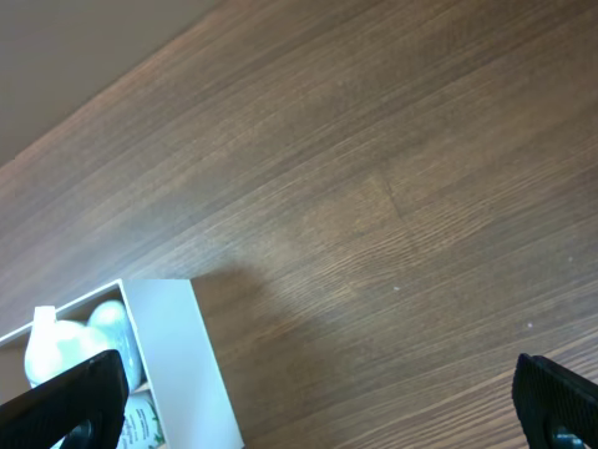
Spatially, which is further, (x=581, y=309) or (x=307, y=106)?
(x=307, y=106)

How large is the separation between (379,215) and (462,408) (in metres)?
0.193

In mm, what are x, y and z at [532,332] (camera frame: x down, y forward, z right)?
(95, 340, 206)

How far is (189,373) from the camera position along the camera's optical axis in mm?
392

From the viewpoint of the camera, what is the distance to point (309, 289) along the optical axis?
1.359 ft

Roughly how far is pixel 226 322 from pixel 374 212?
7.74 inches

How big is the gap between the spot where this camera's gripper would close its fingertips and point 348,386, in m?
0.320

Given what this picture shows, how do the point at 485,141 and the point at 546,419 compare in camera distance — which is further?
the point at 485,141

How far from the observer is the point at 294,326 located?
1.359 feet

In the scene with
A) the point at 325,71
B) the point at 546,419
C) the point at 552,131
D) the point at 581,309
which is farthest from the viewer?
the point at 325,71

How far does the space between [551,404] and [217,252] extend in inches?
15.88

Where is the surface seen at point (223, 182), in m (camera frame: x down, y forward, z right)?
(-0.047, 0.465, -0.084)

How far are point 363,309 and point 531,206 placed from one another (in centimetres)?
18.4

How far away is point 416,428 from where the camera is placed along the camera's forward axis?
36.2cm

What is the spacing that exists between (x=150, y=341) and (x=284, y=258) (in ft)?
0.484

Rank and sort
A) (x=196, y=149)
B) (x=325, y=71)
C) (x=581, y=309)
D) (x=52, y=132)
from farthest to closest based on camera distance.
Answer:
(x=52, y=132)
(x=196, y=149)
(x=325, y=71)
(x=581, y=309)

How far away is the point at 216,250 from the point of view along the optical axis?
0.457 metres

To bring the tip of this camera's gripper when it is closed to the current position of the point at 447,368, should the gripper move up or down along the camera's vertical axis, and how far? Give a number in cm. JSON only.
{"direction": "down", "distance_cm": 9.7}

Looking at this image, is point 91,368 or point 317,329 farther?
point 317,329

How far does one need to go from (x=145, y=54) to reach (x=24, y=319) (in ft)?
1.210

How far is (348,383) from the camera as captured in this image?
1.274 feet

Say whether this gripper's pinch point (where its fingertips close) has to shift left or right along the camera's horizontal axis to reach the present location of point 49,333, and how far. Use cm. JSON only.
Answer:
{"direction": "left", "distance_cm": 18.6}

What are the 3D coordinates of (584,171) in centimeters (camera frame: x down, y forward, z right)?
(-4.8, 34.2, 25.7)

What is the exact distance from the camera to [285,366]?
1.351 feet

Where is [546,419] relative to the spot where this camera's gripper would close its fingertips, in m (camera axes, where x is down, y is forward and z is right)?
(0.006, -0.015, 0.044)

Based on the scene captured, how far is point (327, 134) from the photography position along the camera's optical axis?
1.415 feet

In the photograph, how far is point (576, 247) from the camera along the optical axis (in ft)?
1.103
